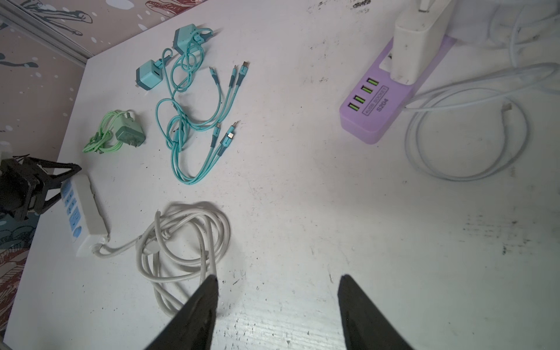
Prompt: If a hook dragged the purple USB socket block at column 380, row 105 horizontally until it lined up with the picture's centre, would it move right or left?
Response: left

Prompt: In which direction, leftward or rightward from the camera, would a sideways sweep of the purple USB socket block at column 380, row 105 bring it into contact with the white power strip at column 88, row 230?
Response: leftward

Prompt: Would the camera flash's light be stronger by the time it reached the purple USB socket block at column 380, row 105 than at the white power strip at column 88, row 230?
Response: yes

Prompt: Turn the image a quarter turn anticlockwise: which of the purple USB socket block at column 380, row 105 or the white power strip at column 88, row 230 is then nearer the left-hand edge?
Response: the purple USB socket block

